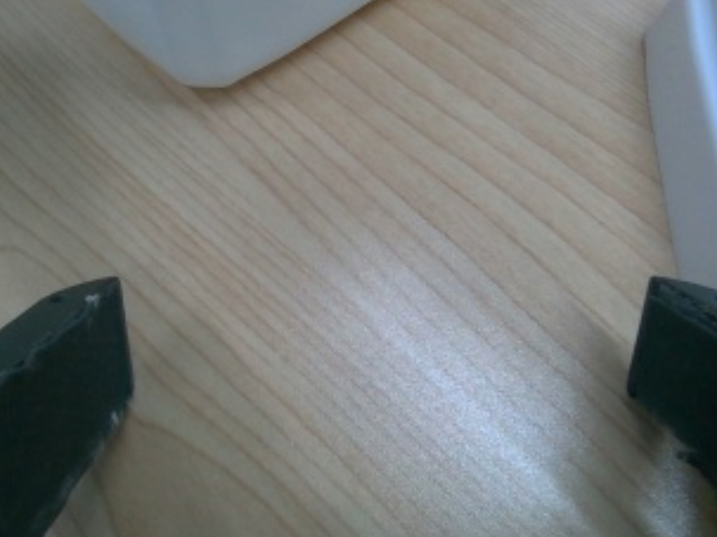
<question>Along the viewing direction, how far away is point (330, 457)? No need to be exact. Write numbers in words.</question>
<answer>Nine centimetres.</answer>
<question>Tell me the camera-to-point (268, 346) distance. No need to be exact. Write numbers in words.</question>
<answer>Ten centimetres.</answer>
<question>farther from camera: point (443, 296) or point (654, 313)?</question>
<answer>Point (443, 296).</answer>
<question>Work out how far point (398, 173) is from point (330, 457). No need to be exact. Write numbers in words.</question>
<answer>Six centimetres.</answer>
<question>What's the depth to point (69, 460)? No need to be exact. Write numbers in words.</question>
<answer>Seven centimetres.</answer>
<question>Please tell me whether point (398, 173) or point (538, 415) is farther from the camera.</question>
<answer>Point (398, 173).</answer>
